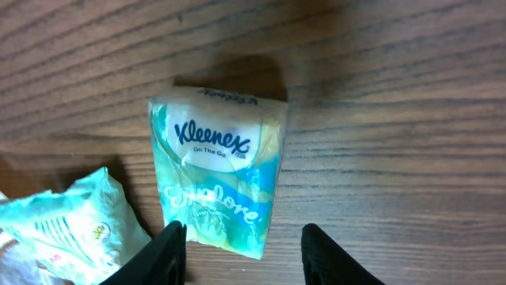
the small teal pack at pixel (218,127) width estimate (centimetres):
5.1
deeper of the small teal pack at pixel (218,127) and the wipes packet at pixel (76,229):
wipes packet
